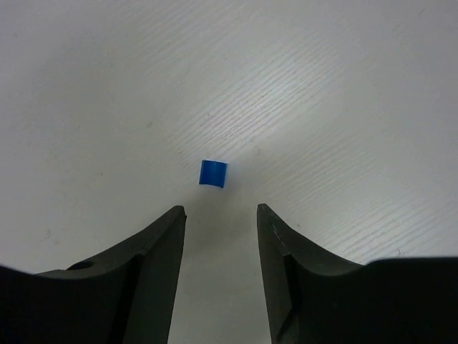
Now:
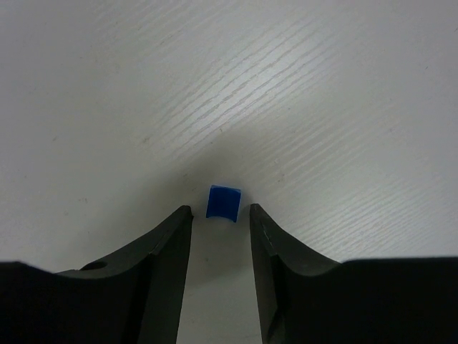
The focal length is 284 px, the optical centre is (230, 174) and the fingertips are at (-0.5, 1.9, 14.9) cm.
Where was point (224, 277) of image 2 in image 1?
[219, 242]
